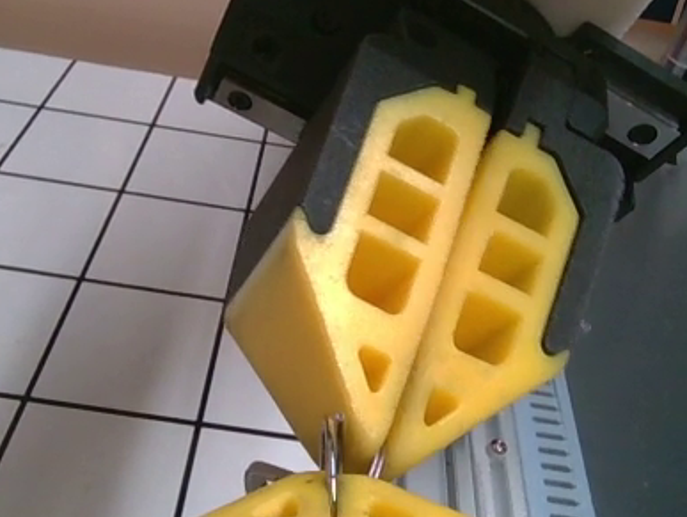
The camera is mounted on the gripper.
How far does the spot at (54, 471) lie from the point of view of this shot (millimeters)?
about 365 mm
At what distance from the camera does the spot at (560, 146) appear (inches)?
about 5.0 in
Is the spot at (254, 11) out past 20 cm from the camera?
no
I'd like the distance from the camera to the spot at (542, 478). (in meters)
about 0.414 m
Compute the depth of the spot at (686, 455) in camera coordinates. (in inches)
about 17.5 in
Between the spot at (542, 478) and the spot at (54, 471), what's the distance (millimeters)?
about 274 mm
